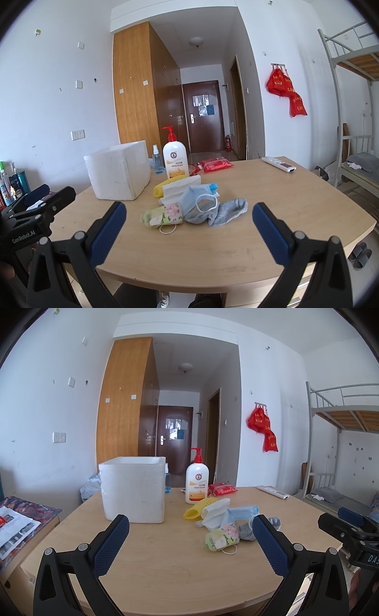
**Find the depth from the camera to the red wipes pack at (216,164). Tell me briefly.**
The depth is 597 mm.

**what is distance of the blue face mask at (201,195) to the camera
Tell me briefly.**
Its depth is about 360 mm.

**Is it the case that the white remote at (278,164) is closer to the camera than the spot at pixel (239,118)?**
yes

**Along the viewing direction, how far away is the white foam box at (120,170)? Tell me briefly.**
Roughly 403 mm from the viewpoint.

